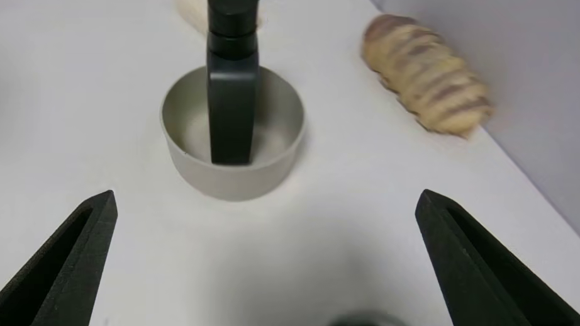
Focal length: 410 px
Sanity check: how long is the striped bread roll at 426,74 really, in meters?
0.155 m
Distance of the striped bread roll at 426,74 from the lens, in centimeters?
39.2 cm
